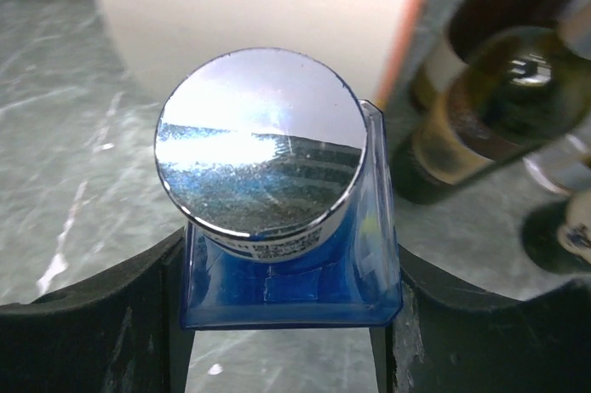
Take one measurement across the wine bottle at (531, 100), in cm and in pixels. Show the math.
Real span ≈ 7.0 cm
Edge pixels: (497, 35), (552, 141)
Apparent span = sqrt((552 - 497)^2 + (141 - 35)^2) = 119 px
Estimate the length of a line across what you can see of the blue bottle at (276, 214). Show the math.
Real span ≈ 6.8 cm
Edge pixels: (260, 48), (288, 328)
Apparent span = sqrt((288 - 260)^2 + (328 - 48)^2) = 281 px
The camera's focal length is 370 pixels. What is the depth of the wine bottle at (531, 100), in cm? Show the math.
Distance = focal length * real span / apparent span = 370 * 7.0 / 119 = 21.8 cm
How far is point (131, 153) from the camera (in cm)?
37.7
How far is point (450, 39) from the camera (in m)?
0.314
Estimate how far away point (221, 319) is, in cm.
9.3
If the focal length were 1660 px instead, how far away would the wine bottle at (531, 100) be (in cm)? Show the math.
Distance = focal length * real span / apparent span = 1660 * 7.0 / 119 = 97.6 cm
